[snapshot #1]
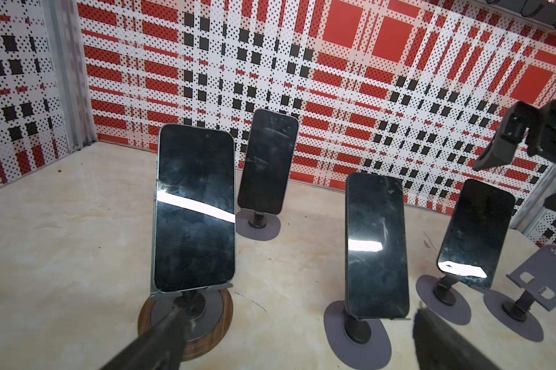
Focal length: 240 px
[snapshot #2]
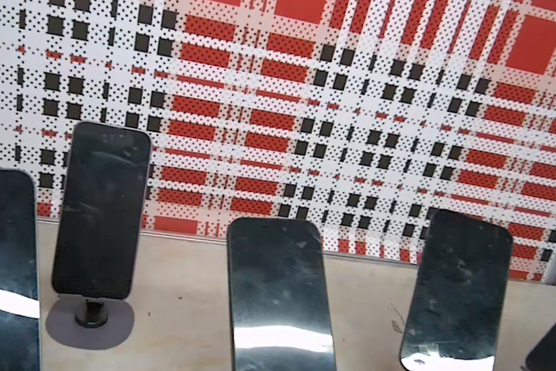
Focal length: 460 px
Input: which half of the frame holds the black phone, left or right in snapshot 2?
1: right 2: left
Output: 2
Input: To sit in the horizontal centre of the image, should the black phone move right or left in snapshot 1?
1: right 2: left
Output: 2
